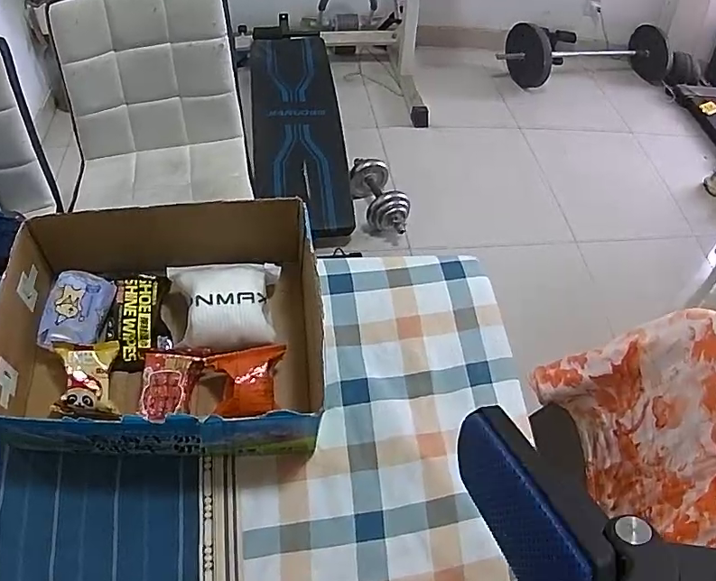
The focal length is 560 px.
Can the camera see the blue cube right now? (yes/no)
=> no
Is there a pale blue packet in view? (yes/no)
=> yes
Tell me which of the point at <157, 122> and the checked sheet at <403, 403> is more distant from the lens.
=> point at <157, 122>
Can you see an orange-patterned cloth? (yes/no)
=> yes
